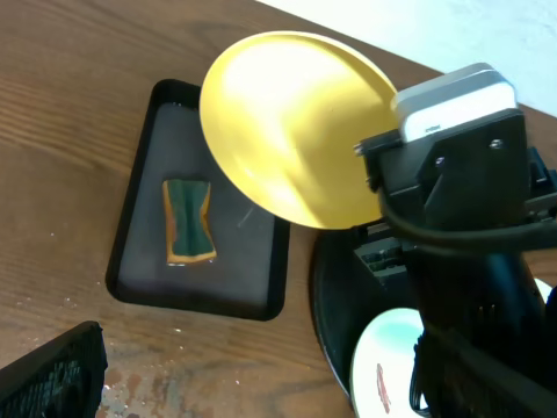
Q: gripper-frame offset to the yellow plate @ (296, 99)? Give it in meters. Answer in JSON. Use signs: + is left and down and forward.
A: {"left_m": -0.026, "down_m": -0.022, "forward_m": 0.221}
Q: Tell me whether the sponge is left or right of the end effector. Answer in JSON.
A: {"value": "left"}
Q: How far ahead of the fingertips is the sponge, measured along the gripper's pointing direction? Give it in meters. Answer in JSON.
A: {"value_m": 0.287}
